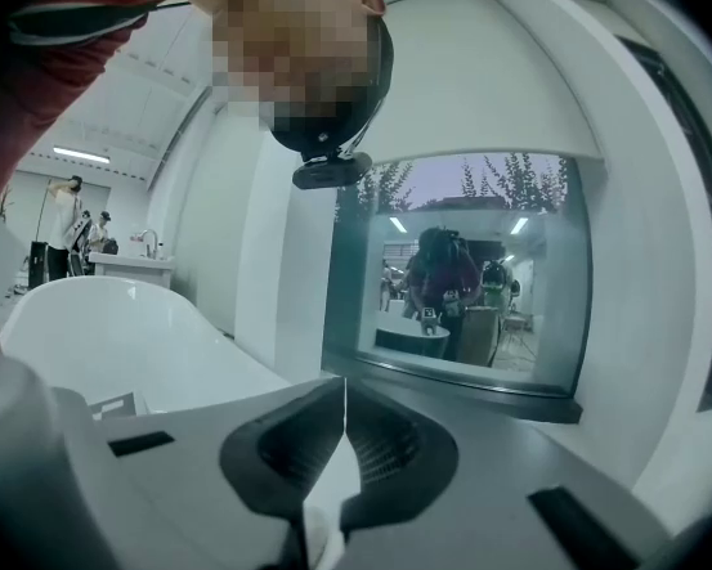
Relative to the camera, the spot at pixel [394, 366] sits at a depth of 68.8 cm.
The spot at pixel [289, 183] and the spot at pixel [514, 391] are 90.2 cm apart.
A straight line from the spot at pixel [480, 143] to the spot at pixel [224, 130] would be 189.4 cm long.
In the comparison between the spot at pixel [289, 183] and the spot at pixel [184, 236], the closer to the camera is the spot at pixel [289, 183].
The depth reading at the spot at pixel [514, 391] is 46.8 cm.
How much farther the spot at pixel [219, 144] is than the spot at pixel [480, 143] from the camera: 79.7 cm.
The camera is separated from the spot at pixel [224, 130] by 118.2 cm.
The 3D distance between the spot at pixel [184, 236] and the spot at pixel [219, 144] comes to 83.2 cm.
